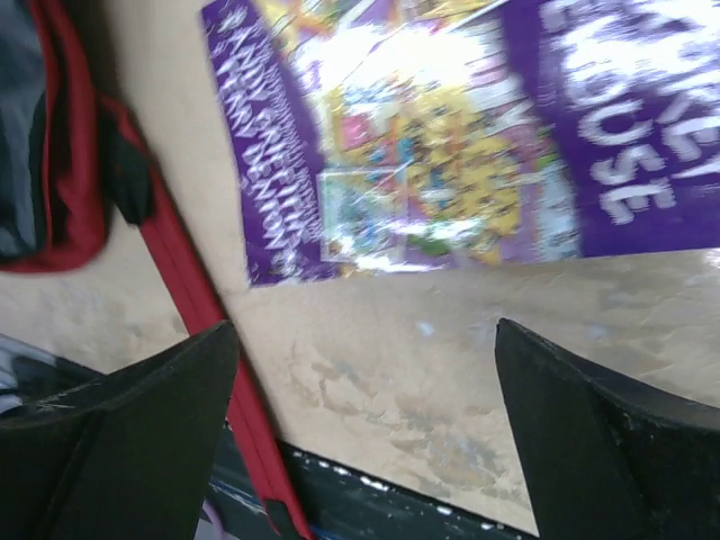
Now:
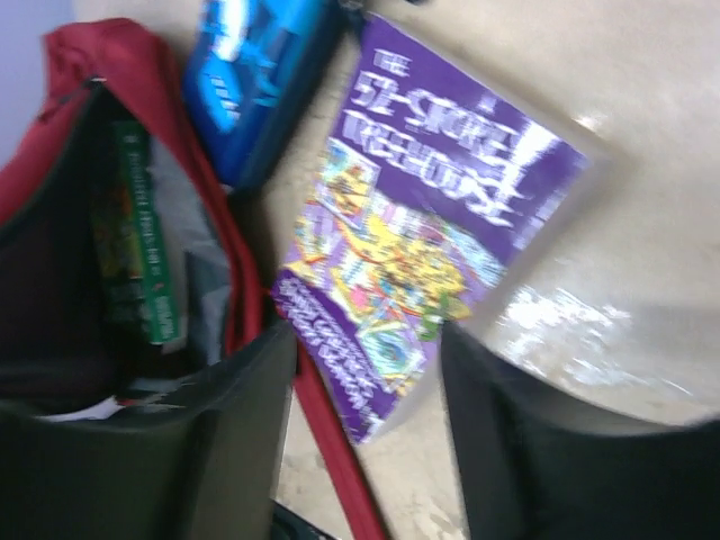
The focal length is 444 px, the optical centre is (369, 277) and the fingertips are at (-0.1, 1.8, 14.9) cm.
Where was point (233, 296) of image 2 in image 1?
[48, 99]
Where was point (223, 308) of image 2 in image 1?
[33, 119]
